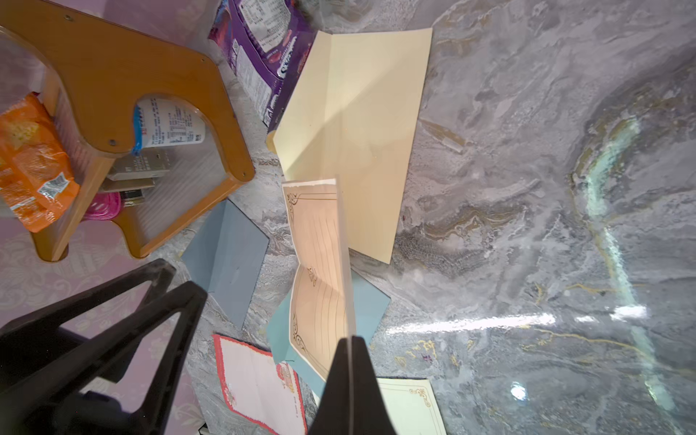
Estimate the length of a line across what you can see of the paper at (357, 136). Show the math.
Actual size: about 14.5 cm
Edge pixels: (280, 122), (411, 146)
Size in the image = sqrt((411 - 280)^2 + (146 - 122)^2) = 133 px
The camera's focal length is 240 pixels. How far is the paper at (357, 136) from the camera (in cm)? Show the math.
Distance = focal length * actual size / size in the image = 240 * 14.5 / 133 = 26.2 cm
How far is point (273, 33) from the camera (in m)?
0.280
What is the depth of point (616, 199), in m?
0.178
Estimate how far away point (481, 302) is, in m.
0.239
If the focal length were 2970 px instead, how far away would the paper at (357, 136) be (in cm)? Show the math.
Distance = focal length * actual size / size in the image = 2970 * 14.5 / 133 = 323.8 cm
